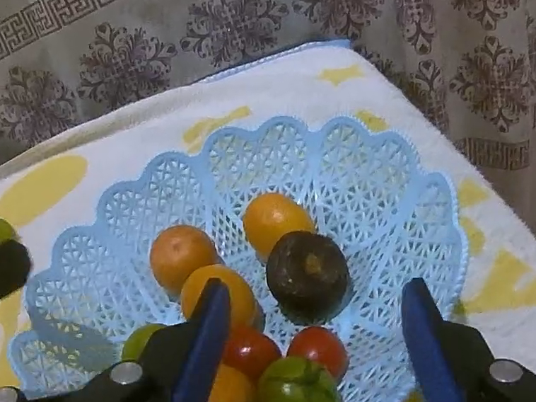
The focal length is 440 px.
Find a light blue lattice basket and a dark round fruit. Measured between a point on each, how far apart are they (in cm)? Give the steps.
Light blue lattice basket: pixel (393, 216), depth ≈ 21.0 cm
Dark round fruit: pixel (307, 267), depth ≈ 19.7 cm
Offset in the image plane ≈ 4.7 cm
Depth offset = 21.0 - 19.7 = 1.3 cm
Total distance = √(offset in the image plane² + depth offset²) = √(4.7² + 1.3²) = 4.9 cm
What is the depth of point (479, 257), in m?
0.208
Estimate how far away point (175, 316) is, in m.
0.227
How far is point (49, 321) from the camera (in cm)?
18.4
